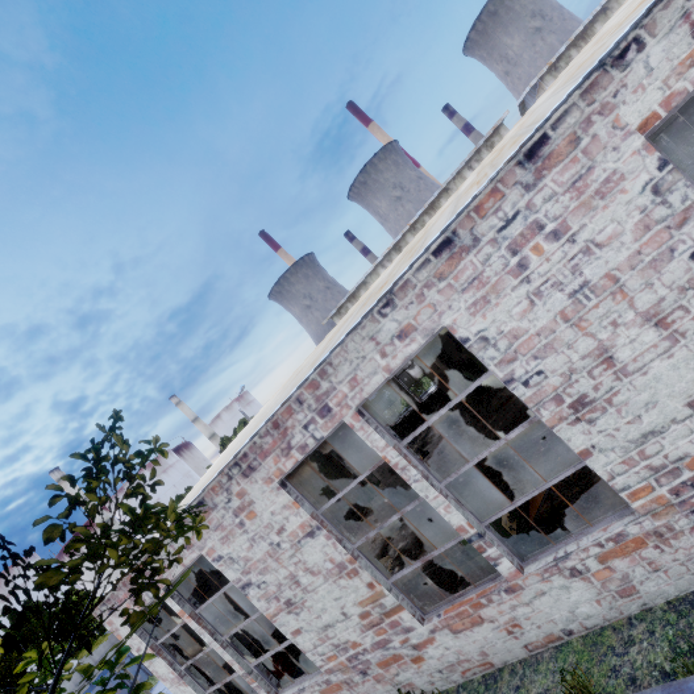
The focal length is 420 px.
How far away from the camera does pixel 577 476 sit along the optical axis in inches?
312

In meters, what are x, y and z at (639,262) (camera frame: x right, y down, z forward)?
(2.85, -0.82, 3.91)

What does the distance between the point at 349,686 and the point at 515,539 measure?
4.25m

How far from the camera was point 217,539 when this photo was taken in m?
7.64

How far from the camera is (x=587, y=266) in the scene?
408 cm

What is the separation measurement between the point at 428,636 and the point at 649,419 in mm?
4757

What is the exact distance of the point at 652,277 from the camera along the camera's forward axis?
391 centimetres

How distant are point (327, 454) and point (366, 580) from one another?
1135 cm

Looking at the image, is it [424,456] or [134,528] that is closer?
[134,528]

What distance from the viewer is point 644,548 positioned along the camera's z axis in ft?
15.9

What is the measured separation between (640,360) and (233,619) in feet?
38.7

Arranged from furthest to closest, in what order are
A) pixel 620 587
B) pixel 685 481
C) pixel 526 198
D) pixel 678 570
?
pixel 620 587 > pixel 678 570 > pixel 685 481 > pixel 526 198

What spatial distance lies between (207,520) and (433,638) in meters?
4.15

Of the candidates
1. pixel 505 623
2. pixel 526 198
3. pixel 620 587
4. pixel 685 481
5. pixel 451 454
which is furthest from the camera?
pixel 451 454

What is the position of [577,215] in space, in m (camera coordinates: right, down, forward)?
(2.27, -1.30, 3.97)

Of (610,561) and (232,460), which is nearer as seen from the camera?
(610,561)

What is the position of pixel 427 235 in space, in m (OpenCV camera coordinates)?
(1.19, -1.65, 6.06)

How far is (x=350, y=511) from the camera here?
55.2 ft

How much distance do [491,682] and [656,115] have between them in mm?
7485

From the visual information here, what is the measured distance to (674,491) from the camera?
178 inches

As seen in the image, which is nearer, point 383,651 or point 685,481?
point 685,481

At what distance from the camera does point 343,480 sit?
1769cm

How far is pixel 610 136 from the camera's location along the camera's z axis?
12.0 feet
